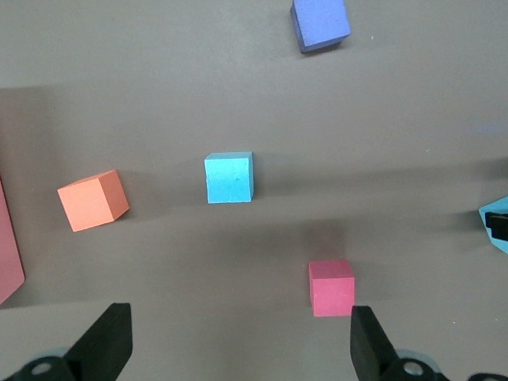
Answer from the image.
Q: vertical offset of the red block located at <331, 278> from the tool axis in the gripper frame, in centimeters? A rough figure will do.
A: Down: 12 centimeters
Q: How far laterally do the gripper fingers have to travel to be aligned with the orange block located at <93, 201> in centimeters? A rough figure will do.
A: Left: 22 centimeters
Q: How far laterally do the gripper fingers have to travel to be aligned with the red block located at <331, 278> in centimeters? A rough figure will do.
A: Right: 10 centimeters
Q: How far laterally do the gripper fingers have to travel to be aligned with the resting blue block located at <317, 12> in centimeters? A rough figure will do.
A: Right: 7 centimeters
